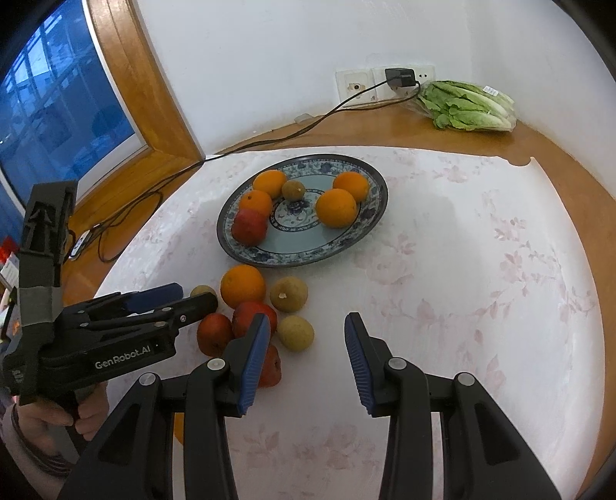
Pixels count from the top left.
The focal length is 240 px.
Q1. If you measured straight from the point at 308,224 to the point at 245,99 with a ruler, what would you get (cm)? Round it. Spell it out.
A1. thirty-seven centimetres

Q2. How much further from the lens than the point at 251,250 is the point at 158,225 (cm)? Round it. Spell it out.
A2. ten centimetres

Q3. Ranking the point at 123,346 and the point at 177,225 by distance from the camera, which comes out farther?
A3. the point at 177,225

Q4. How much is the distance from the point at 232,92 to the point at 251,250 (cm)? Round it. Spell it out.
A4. thirty-eight centimetres

